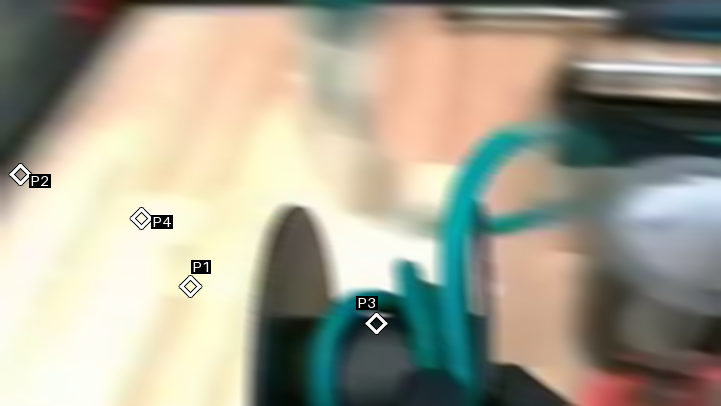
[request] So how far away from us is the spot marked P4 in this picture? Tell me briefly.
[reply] I'd say 46.8cm.
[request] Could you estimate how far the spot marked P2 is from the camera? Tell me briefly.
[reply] Approximately 51.5cm.
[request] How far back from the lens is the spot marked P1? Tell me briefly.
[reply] Approximately 41.8cm.
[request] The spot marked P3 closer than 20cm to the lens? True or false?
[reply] true
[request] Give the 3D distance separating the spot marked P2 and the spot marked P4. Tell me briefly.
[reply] Around 11.2cm.
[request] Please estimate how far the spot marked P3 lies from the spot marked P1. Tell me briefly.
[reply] 31.4cm
